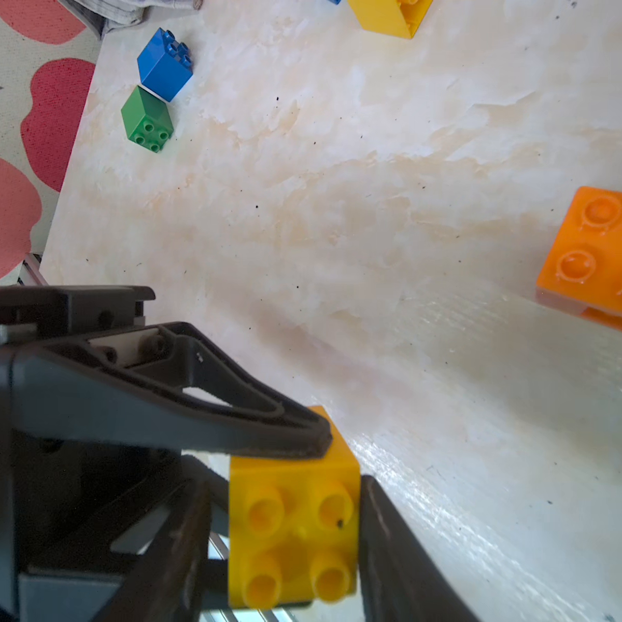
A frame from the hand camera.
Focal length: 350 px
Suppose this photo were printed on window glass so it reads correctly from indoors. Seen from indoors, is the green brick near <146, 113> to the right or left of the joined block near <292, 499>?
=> left
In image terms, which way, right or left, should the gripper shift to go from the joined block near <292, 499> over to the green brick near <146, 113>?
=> left
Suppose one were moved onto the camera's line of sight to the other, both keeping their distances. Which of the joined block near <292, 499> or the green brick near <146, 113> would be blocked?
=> the green brick
